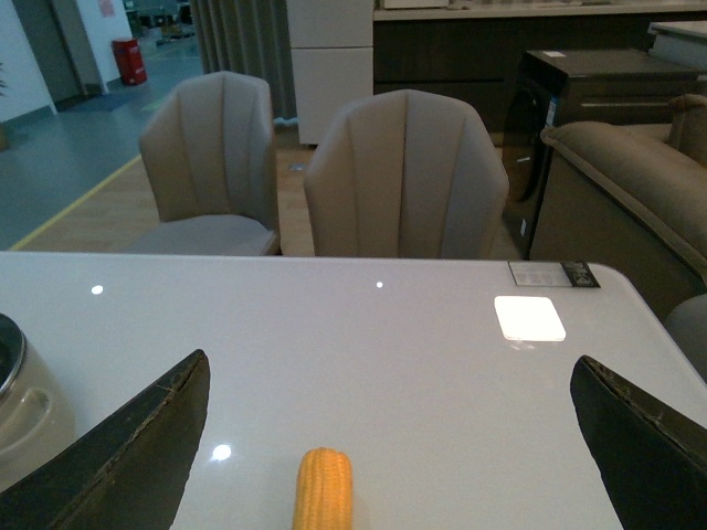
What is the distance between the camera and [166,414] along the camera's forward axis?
3.10 inches

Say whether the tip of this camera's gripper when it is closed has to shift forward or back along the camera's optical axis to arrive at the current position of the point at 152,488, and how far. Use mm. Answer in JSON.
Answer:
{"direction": "back", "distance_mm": 24}

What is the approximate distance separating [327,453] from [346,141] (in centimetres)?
77.7

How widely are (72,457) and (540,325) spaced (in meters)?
0.67

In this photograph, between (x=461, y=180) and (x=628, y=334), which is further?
(x=461, y=180)

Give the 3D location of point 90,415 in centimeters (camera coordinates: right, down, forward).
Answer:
(-31.3, 17.3, 51.7)

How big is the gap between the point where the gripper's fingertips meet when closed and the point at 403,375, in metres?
0.49

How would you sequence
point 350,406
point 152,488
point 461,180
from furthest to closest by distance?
point 461,180
point 350,406
point 152,488

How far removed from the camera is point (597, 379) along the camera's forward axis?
0.297 feet

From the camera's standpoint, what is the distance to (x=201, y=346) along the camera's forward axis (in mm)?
628

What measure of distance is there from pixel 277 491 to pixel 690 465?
43.1cm

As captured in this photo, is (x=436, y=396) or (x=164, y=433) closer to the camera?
(x=164, y=433)

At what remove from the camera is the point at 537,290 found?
0.72m

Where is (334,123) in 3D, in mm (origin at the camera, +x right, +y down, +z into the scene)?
(-45, -339, 1012)

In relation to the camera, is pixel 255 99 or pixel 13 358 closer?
pixel 13 358

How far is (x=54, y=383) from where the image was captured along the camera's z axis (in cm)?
45.1

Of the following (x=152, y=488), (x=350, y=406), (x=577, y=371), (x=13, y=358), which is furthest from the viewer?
(x=350, y=406)

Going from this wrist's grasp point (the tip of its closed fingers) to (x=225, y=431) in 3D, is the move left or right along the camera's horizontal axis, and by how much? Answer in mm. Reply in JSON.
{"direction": "left", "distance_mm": 153}

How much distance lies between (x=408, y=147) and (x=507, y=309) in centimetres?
51.5

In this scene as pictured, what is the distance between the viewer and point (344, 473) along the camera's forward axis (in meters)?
0.37

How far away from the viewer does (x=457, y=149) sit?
3.326 feet

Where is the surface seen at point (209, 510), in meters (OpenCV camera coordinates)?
(-0.139, 0.231, 0.419)

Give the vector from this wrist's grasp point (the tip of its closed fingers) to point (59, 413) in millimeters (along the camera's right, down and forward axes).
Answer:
(-292, 116, 319)

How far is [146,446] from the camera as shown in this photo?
7.3cm

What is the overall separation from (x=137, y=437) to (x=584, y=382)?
8.9cm

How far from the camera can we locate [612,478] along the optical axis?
86 mm

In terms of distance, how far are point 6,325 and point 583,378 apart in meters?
0.55
